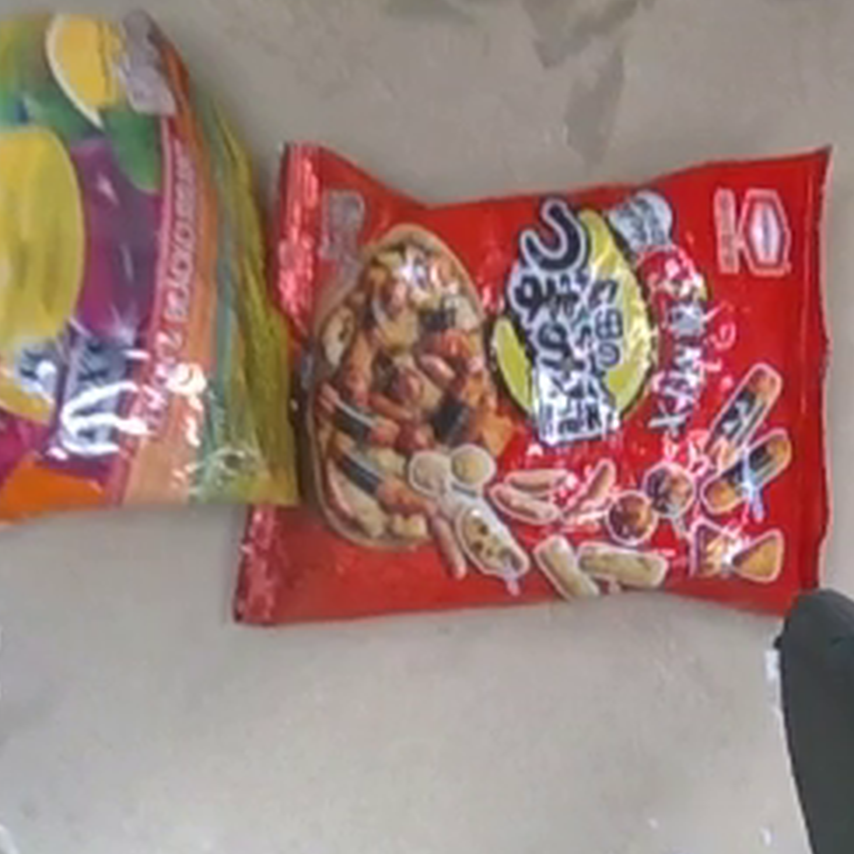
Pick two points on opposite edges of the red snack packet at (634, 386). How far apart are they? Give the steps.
True size ≈ 12.3 cm
Endpoints: (304, 385), (822, 388)
Size in pixels = √((822 − 304)² + (388 − 385)²) = 518 px
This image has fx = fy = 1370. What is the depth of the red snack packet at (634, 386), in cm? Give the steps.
Depth = focal length × true size / size in pixels = 1370 × 12.3 / 518 = 32.5 cm
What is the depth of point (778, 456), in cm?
32.2
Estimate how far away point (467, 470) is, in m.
0.31
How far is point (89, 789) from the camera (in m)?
0.33
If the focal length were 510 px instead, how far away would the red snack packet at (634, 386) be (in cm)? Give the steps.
Depth = focal length × true size / size in pixels = 510 × 12.3 / 518 = 12.1 cm
